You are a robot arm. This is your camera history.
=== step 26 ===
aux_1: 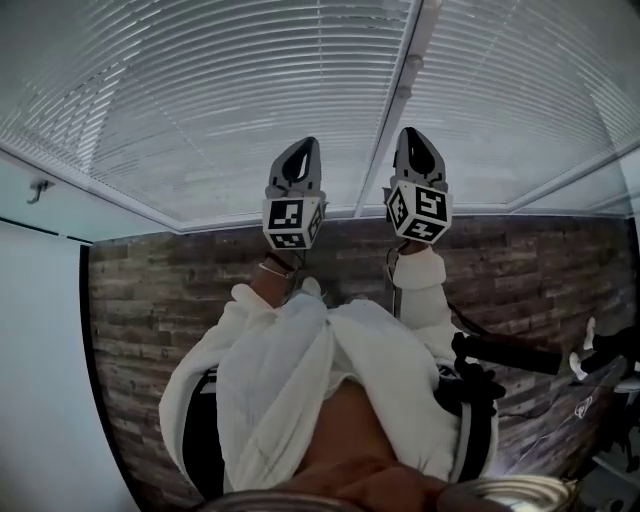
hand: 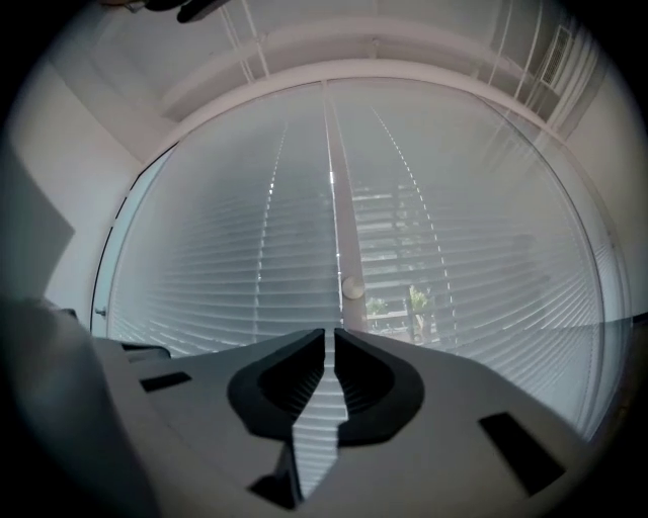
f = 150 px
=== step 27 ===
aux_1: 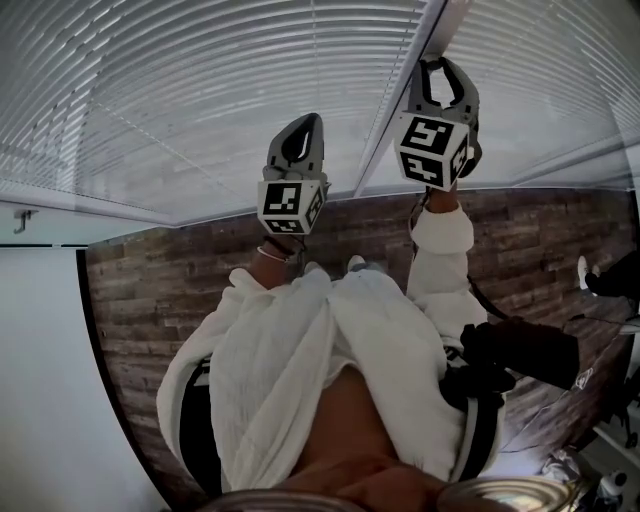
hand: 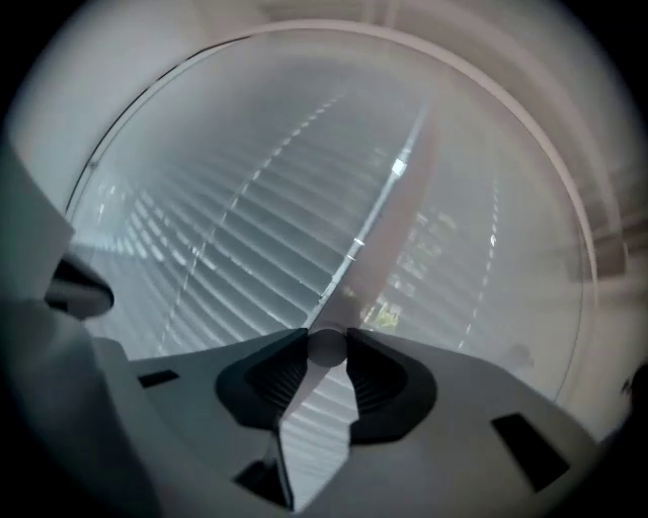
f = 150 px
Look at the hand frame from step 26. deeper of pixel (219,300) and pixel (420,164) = pixel (420,164)
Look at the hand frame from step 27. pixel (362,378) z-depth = 8.4 centimetres
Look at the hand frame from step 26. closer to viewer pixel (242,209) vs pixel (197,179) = pixel (242,209)
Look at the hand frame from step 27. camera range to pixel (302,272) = 15.7 centimetres
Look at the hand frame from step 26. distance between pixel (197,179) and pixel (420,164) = 77.4 centimetres
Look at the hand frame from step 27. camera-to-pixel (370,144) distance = 18.3 centimetres
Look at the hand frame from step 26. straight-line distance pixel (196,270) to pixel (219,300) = 11.8 centimetres
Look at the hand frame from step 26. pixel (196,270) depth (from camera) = 32.2 centimetres
